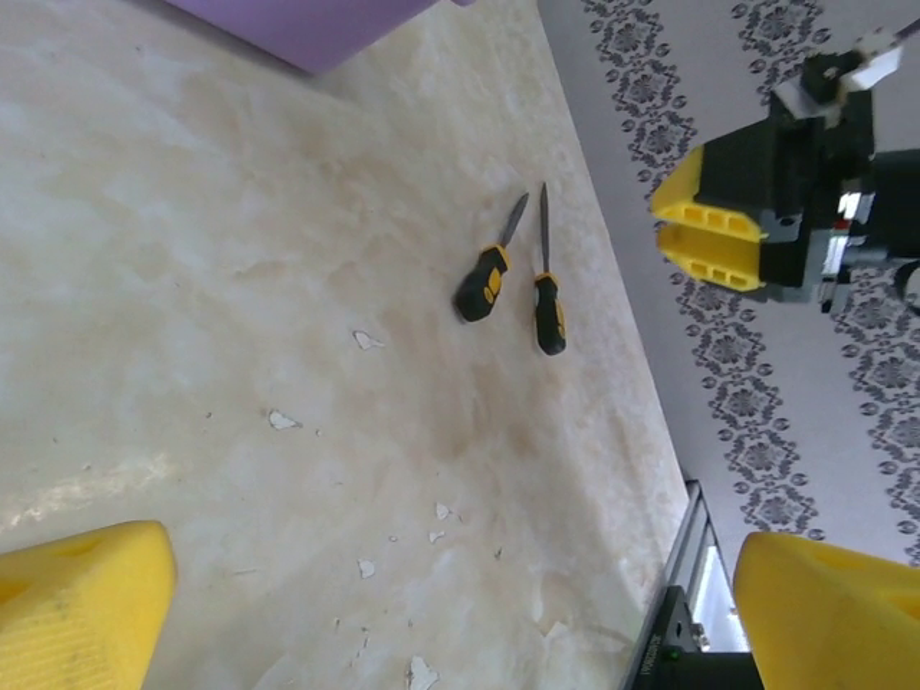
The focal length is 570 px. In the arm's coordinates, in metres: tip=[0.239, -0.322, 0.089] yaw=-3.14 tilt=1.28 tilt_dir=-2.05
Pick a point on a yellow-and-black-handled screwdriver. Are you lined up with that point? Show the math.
Yellow-and-black-handled screwdriver: pixel (477, 293)
Spot straight below the gripper: (183, 591)
Offset right in the image ≈ 0.102 m
Offset up in the image ≈ 0.144 m
Image right, in the arm's axes = (cos(yaw), sin(yaw)) = (cos(-3.14), sin(-3.14)) = (-1.000, -0.002)
Image up, in the arm's axes = (-sin(yaw), cos(yaw)) = (0.002, -1.000)
Move = offset right × image right + offset up × image up = 0.102 × (-1.000, -0.002) + 0.144 × (0.002, -1.000) = (-0.102, -0.144) m
New position = tip + move = (0.239, -0.322) + (-0.102, -0.144) = (0.137, -0.466) m
Distance to move = √((-0.102)² + (-0.144)²) = 0.176 m
Lined up (within 0.02 m)? 0.176 ≥ 0.02, so no
